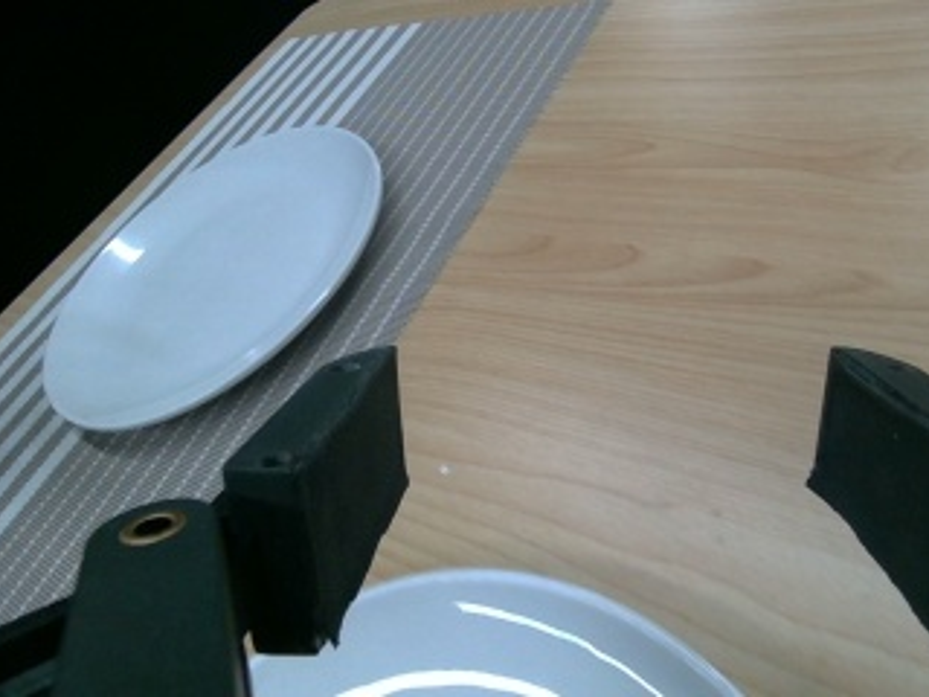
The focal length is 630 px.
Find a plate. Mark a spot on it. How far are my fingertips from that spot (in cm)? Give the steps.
Where the fingertips would meet: pixel (609, 384), depth ~ 11.2 cm
Plate: pixel (224, 265), depth ~ 34.9 cm
Forward = object depth - fingertip depth = 34.9 - 11.2 = 23.7 cm
Right of the fingertips ~ -19.4 cm
Down from the fingertips ~ -5.2 cm
Straight-line distance = sqrt(forward**2 + right**2 + down**2) = sqrt(23.7**2 + (-19.4)**2 + (-5.2)**2) = 31.1 cm
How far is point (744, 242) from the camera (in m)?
0.236
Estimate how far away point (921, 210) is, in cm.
21.6
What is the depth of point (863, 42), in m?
0.277
